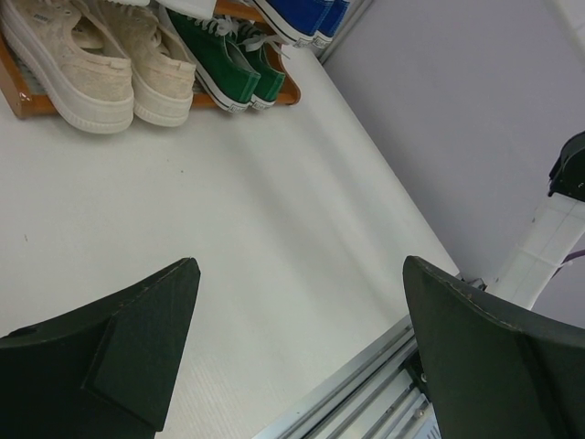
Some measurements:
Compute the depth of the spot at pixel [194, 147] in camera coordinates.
0.529 meters
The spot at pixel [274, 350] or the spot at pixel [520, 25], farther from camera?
the spot at pixel [520, 25]
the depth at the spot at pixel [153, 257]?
0.405 meters
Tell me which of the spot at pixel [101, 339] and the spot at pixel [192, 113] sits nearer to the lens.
the spot at pixel [101, 339]
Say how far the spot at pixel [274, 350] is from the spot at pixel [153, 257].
0.182 meters
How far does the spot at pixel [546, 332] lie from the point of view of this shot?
0.071 meters
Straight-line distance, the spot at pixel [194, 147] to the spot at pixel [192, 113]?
0.073 meters
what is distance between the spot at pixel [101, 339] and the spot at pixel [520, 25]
0.893 meters
